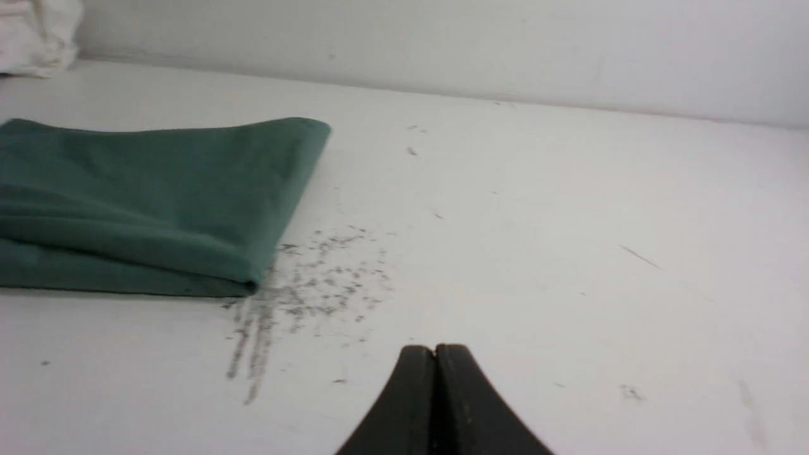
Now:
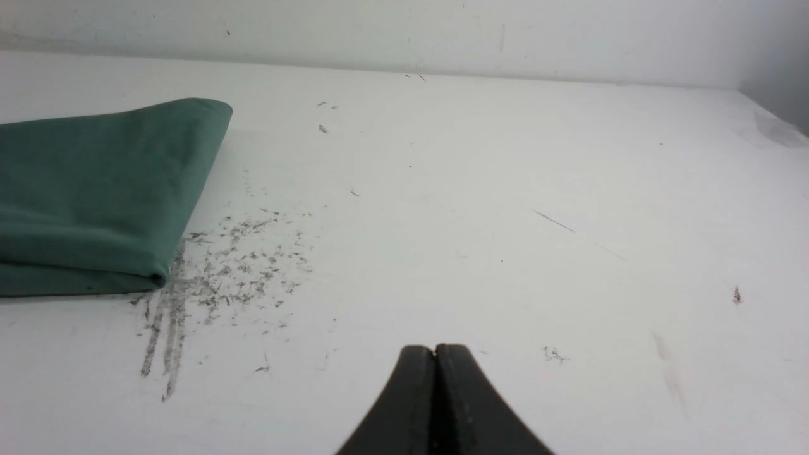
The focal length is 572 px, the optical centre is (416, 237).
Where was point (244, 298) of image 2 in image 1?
[327, 310]
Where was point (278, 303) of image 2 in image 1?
[359, 318]
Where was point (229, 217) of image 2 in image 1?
[319, 231]
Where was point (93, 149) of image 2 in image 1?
[202, 160]
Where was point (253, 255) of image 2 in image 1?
[338, 269]
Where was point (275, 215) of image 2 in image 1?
[362, 232]
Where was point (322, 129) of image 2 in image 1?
[411, 151]
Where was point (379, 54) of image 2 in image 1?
[472, 80]
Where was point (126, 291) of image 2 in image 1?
[220, 295]
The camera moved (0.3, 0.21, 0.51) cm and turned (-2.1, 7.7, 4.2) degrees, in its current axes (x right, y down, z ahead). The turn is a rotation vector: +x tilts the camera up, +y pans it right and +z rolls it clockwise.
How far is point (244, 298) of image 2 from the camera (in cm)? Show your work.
Match in image 1: (327, 310)
Lens distortion: small
Corrected for the turn = (327, 310) rotated by (2.1, -7.7, -4.2) degrees = (252, 300)
Shift in x = 252 − 244 = 8 px, too small to triangulate
Estimated depth ≈ 35.7 cm
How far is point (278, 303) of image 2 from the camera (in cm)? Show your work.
Match in image 1: (359, 318)
Lens distortion: small
Corrected for the turn = (359, 318) rotated by (2.1, -7.7, -4.2) degrees = (286, 305)
Shift in x = 286 − 278 = 8 px, too small to triangulate
Estimated depth ≈ 35.4 cm
